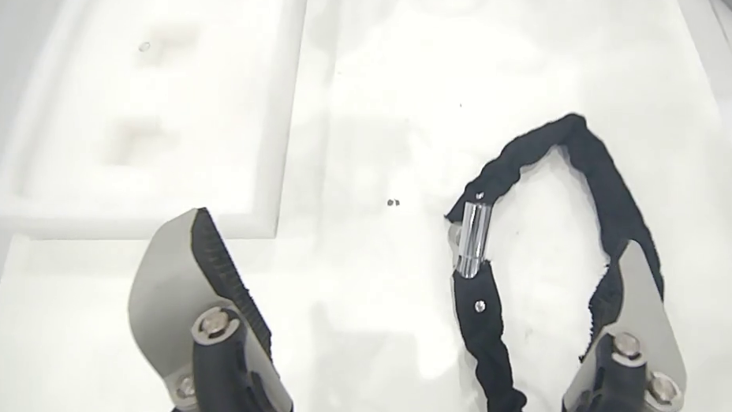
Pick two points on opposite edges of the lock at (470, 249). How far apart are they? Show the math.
Real span ≈ 5.1 cm
Edge pixels: (467, 279), (477, 200)
Span in pixels = √((477 − 467)² + (279 − 200)²) = 80 px
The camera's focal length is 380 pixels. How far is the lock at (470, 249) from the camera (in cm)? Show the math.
Depth = focal length × real span / span in pixels = 380 × 5.1 / 80 = 24.2 cm
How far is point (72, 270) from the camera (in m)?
0.265
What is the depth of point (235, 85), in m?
0.282
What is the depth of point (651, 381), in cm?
7.9
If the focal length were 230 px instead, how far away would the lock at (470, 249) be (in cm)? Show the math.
Depth = focal length × real span / span in pixels = 230 × 5.1 / 80 = 14.7 cm
